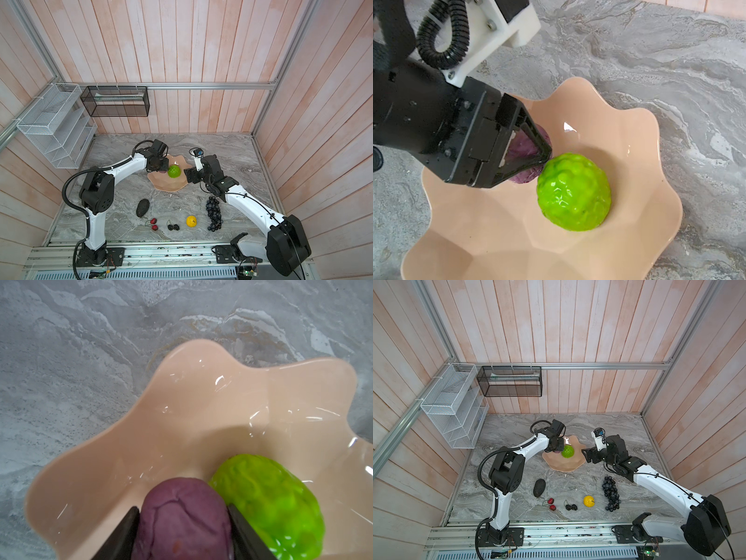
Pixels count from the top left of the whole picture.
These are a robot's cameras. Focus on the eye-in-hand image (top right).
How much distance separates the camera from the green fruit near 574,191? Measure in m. 0.236
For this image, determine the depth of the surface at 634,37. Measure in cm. 41.7
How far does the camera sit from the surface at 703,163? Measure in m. 0.280
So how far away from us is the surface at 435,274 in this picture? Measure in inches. 9.9
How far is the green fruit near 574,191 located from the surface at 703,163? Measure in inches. 6.2
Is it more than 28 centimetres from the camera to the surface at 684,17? yes
